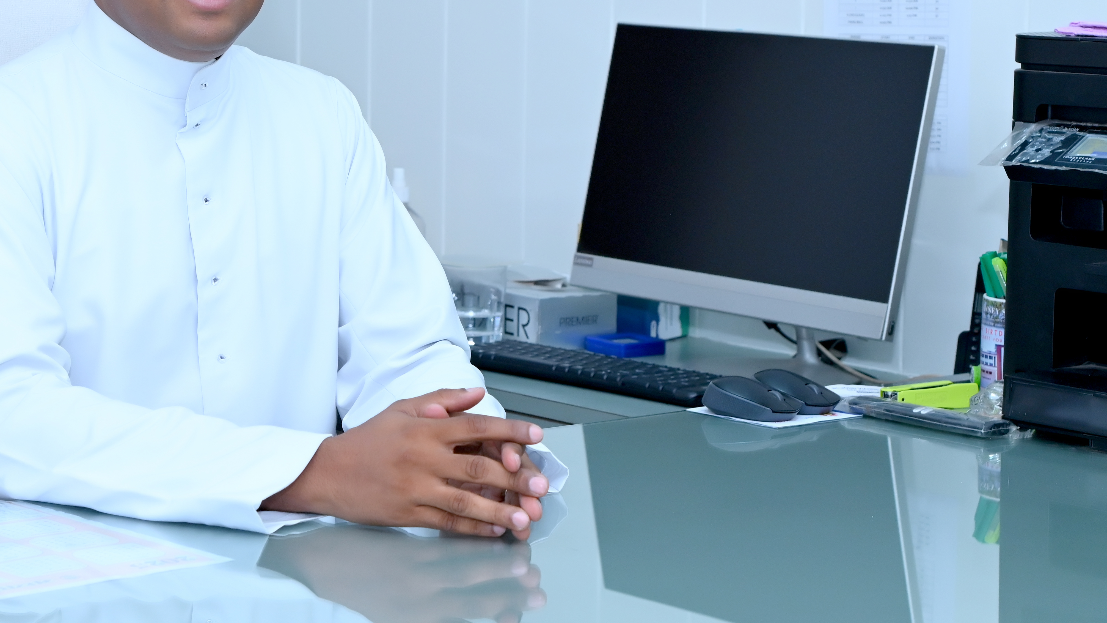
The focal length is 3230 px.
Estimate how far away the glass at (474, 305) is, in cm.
385.4
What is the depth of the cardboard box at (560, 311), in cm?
393.8
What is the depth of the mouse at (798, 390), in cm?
308.4
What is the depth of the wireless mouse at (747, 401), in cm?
304.4
